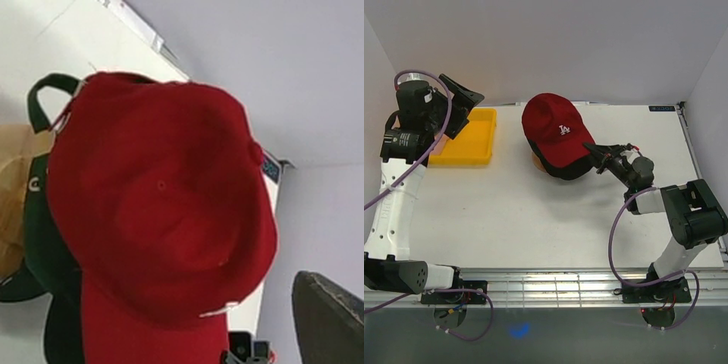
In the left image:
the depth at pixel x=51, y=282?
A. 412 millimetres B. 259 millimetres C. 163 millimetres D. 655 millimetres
A
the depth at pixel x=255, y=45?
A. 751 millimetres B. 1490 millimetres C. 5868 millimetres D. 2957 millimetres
A
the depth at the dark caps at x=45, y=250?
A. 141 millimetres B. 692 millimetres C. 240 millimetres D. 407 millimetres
D
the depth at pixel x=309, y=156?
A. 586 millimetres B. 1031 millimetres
B
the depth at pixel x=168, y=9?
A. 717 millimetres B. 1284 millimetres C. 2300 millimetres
A
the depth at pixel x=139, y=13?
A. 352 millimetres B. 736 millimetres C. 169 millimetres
B
